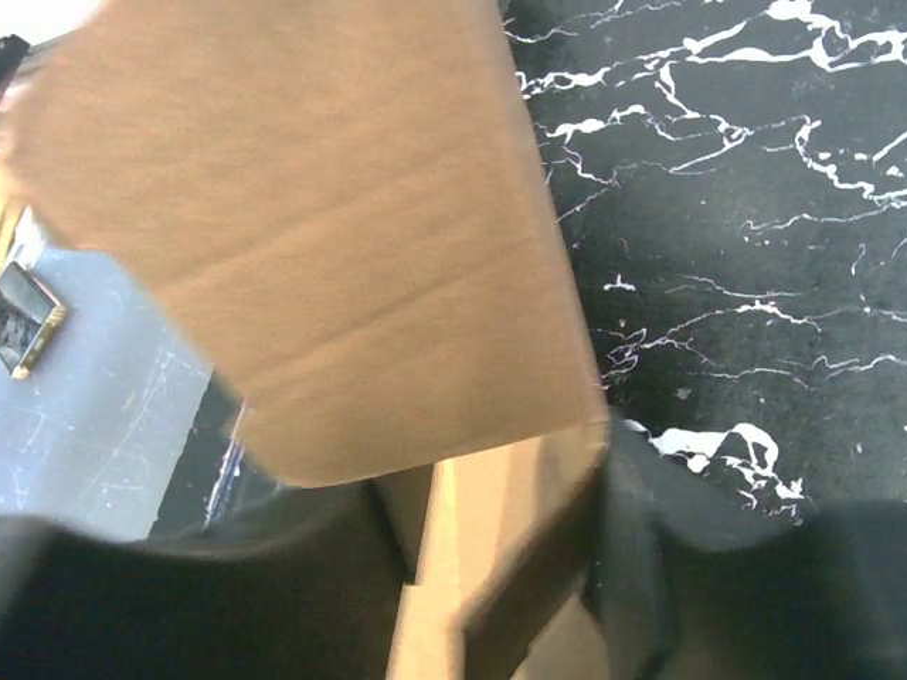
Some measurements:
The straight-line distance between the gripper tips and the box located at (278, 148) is 98 mm.
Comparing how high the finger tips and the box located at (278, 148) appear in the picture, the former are lower.
